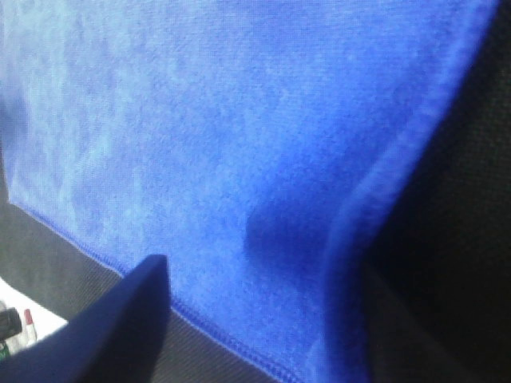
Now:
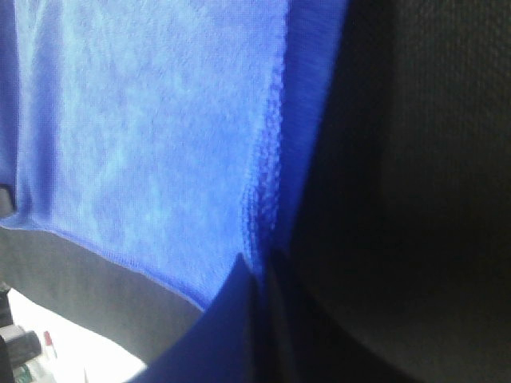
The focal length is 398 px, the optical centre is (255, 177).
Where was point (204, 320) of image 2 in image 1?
on the gripper
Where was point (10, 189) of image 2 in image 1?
out of view
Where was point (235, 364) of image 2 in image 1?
on the gripper
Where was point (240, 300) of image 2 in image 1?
on the gripper
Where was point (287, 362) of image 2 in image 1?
on the gripper
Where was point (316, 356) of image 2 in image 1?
on the gripper
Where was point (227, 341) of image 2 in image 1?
on the gripper
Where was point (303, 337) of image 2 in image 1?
on the gripper
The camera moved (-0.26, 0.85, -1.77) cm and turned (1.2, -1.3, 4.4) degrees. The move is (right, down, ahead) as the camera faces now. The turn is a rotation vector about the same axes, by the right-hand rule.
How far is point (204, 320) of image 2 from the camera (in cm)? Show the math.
Match in image 1: it moves with the camera, so can't triangulate
Depth by eye ~ 8.1 cm
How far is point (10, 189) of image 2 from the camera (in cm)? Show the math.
Match in image 1: out of view, so can't triangulate
Depth by eye ~ 25.6 cm
